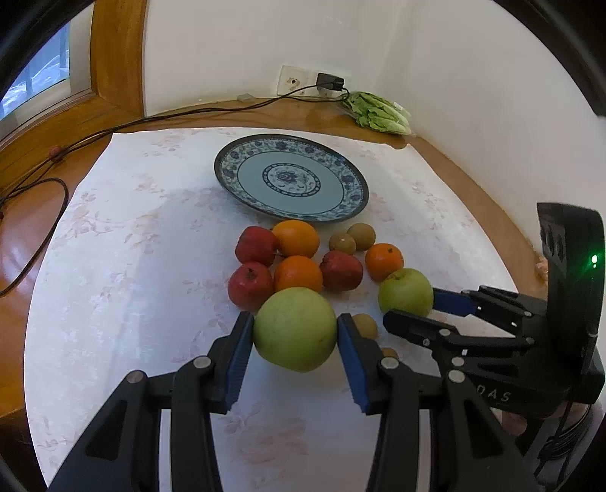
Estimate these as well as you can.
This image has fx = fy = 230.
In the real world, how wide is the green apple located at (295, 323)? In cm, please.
4.0 cm
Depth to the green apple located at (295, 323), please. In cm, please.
10.3 cm
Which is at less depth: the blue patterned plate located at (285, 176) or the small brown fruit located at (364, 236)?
the small brown fruit
